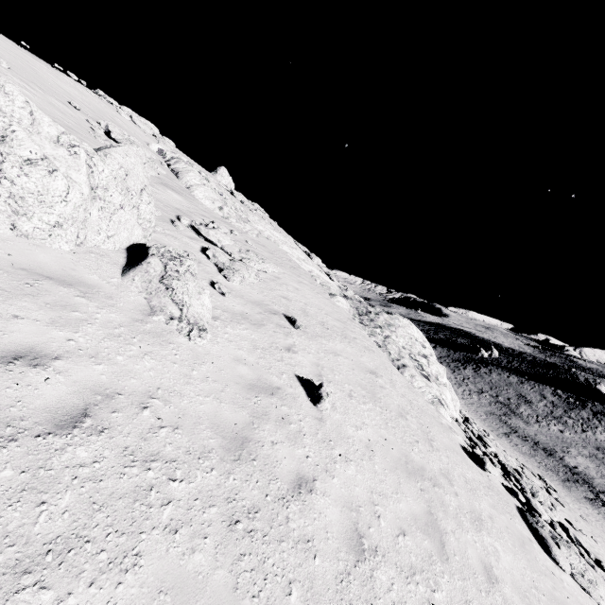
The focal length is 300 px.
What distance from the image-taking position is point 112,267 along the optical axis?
22.0 feet

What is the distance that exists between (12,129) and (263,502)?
7.15 m

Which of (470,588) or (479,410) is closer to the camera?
(470,588)

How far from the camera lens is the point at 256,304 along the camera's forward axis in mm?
9984

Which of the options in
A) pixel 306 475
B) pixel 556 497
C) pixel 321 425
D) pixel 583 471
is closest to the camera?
pixel 306 475

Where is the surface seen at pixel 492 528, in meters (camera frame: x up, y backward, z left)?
(-5.57, -7.45, -4.69)

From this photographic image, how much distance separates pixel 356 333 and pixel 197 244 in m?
8.35

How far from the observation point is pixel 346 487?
5.34 meters

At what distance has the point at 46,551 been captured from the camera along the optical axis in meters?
2.54

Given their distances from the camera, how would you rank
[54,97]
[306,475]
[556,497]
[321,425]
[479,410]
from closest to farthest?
[306,475] → [321,425] → [54,97] → [556,497] → [479,410]

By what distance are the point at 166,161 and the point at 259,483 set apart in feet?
70.4

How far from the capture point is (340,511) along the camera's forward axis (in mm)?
4785

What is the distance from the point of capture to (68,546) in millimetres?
2639

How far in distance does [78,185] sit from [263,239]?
556 inches

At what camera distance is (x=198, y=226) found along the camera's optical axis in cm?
1223

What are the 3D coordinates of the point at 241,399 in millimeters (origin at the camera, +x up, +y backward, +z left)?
(-1806, -5637, 1136)

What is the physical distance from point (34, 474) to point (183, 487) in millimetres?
1478

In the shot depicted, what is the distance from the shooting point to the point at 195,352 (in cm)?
599

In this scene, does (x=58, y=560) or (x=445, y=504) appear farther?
(x=445, y=504)

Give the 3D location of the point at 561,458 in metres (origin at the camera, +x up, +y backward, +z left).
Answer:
(-19.59, -37.88, -32.37)

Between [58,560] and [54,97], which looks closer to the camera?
[58,560]

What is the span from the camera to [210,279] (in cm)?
943

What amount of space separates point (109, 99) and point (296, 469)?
100ft
